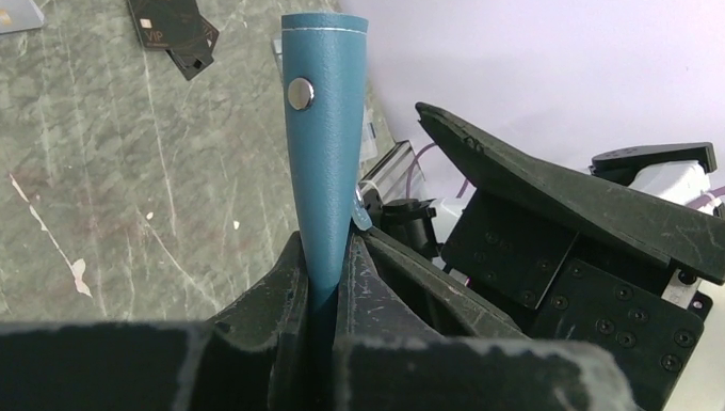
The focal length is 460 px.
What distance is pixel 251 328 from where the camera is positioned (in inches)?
2.96

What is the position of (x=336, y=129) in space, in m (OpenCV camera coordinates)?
(-0.005, -0.016, 0.094)

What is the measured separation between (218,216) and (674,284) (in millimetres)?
434

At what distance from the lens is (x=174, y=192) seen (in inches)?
18.23

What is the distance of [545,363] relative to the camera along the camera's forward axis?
0.107ft

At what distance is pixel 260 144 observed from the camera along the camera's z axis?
0.576 metres

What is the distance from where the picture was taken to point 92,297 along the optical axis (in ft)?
1.256

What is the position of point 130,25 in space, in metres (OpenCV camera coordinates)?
(-0.234, -0.181, 0.449)

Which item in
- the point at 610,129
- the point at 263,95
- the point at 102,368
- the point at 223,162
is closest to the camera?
the point at 102,368

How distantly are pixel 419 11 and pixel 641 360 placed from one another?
2.415 ft

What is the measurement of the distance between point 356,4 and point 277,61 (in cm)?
28.2

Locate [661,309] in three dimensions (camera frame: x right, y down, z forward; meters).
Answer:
(0.106, 0.037, 0.165)

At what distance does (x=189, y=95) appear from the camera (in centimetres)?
49.6

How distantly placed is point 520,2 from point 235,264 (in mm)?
584

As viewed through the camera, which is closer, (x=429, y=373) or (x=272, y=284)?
(x=429, y=373)

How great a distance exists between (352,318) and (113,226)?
15.47 inches

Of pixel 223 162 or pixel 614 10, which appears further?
pixel 614 10

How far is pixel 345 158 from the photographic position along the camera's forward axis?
0.098m

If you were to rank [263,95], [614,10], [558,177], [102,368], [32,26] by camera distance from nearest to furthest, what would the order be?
[102,368], [558,177], [32,26], [263,95], [614,10]

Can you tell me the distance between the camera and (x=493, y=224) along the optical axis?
19.7 cm

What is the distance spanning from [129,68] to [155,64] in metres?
0.031

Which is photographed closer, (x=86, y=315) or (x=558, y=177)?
(x=558, y=177)

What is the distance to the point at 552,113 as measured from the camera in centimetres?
77.9
